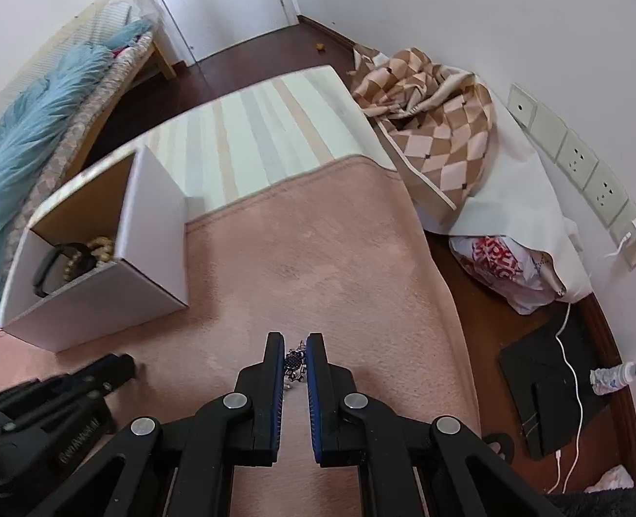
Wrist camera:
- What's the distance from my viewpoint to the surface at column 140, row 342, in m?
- 0.188 meters
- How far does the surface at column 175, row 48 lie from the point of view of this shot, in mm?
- 1676 millimeters
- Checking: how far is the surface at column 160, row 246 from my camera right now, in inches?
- 7.2 inches
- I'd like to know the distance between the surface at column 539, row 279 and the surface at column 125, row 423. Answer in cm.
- 60.3 centimeters
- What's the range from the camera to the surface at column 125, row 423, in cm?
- 15.7 centimeters
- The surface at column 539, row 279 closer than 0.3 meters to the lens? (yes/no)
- no
